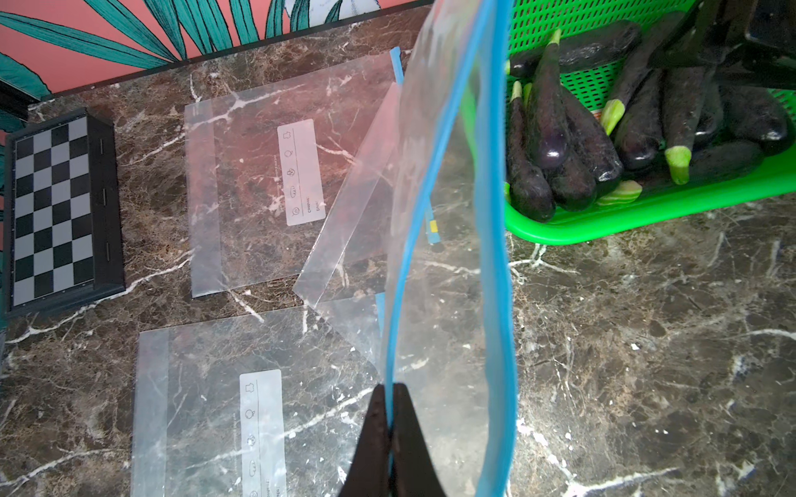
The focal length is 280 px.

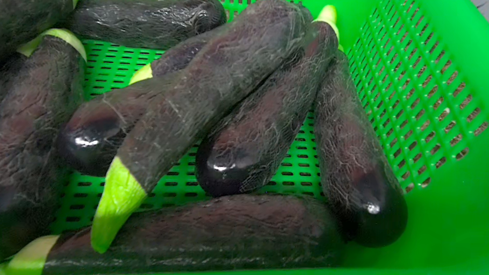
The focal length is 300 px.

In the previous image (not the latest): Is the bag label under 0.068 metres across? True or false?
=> True
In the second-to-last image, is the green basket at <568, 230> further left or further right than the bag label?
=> right
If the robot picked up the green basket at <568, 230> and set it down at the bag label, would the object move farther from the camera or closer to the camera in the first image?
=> farther
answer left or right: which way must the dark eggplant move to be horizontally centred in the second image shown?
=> left
